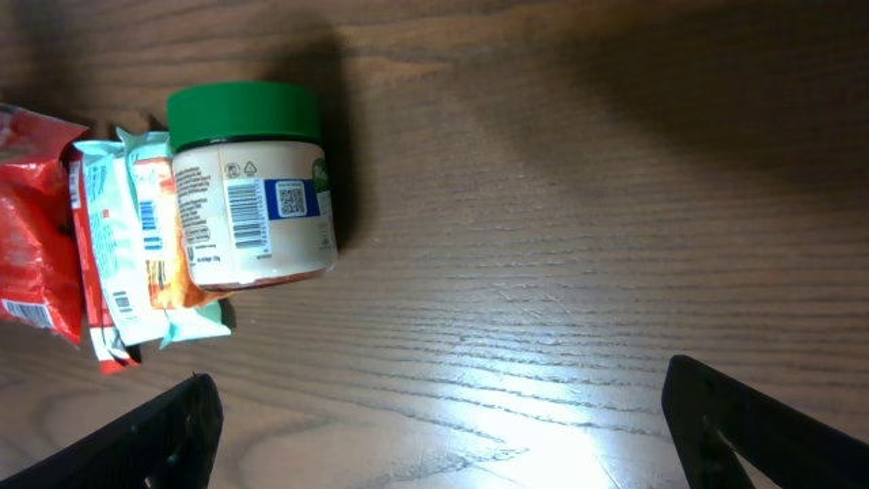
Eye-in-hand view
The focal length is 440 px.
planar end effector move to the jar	left: 2.9 inches; up: 1.0 inches
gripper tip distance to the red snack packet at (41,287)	12.8 inches
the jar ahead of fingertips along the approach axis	4.1 inches
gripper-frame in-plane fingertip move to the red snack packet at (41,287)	left: 10.2 inches; down: 3.0 inches
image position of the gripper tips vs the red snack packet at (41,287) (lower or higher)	lower
